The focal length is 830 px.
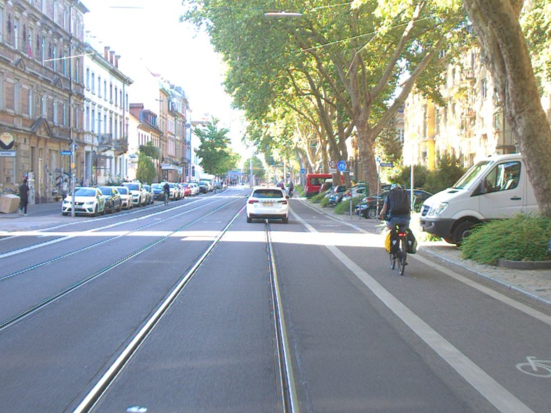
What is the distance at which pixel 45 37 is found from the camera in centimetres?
5733

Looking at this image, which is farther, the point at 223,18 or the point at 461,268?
the point at 223,18

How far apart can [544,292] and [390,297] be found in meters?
2.55

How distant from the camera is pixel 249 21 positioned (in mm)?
39374

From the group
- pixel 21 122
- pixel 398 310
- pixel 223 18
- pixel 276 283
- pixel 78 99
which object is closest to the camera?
pixel 398 310

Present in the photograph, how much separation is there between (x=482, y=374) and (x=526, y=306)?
485cm

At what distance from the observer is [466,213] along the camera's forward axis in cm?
2025

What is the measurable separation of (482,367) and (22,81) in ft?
159

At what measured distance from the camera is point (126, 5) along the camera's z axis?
34.3 metres

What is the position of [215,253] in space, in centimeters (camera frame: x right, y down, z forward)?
(-139, 102, 1918)

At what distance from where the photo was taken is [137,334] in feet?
28.6

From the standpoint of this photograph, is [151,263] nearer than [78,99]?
Yes

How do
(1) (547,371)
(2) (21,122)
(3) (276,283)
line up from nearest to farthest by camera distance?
(1) (547,371)
(3) (276,283)
(2) (21,122)

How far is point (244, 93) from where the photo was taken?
199 feet

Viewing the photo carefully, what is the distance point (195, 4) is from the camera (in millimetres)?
40891

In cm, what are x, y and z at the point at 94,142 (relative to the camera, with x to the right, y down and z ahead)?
(-1612, -544, 7405)

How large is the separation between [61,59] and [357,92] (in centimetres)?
2495

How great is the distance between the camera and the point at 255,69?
46.9 m

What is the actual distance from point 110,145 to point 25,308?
223ft

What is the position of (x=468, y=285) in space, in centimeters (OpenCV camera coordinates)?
(325, 127, 1410)

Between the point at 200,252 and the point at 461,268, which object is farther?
the point at 200,252

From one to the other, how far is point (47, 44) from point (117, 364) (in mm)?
54014

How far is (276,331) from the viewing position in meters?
9.00
